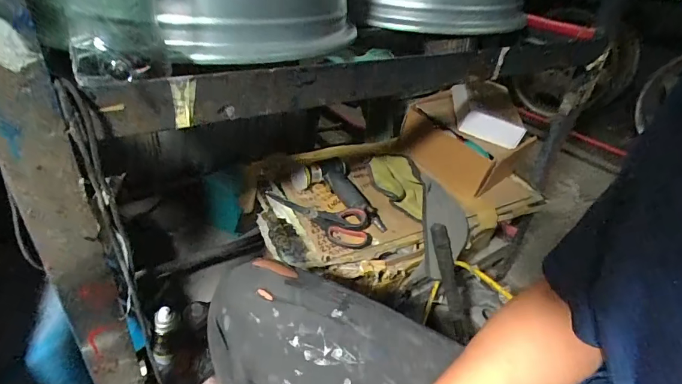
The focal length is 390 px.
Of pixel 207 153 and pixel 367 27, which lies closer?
pixel 367 27

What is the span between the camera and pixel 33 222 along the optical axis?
0.323 m

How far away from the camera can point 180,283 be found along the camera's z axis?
39.75 inches

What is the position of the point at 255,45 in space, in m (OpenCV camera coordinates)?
(-0.094, -0.159, 0.426)

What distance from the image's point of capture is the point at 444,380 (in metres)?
0.348

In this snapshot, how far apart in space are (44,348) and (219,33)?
0.522 m

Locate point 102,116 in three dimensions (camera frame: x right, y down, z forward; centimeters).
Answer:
(-19.2, -6.1, 31.5)

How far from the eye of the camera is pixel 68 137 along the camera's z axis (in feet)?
1.006

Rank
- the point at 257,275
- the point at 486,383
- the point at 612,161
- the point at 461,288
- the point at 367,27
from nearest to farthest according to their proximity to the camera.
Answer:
the point at 486,383 < the point at 257,275 < the point at 367,27 < the point at 461,288 < the point at 612,161

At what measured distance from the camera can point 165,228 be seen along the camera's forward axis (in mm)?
1236

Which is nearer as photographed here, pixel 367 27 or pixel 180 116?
pixel 180 116

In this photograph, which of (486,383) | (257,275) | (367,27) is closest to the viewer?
(486,383)

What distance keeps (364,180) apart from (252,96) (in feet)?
1.478

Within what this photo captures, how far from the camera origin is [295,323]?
0.398m

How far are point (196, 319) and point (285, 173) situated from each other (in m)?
0.311

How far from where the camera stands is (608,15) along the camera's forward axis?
2.711 ft

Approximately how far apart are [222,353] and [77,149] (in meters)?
0.239

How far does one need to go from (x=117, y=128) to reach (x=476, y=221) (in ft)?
2.189

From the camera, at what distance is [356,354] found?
39.0cm

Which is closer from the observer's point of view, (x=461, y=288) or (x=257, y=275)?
(x=257, y=275)

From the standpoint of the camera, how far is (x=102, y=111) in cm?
31.3

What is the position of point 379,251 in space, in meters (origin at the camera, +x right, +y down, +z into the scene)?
(0.068, 0.105, 0.685)

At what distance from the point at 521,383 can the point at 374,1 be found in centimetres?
62.4
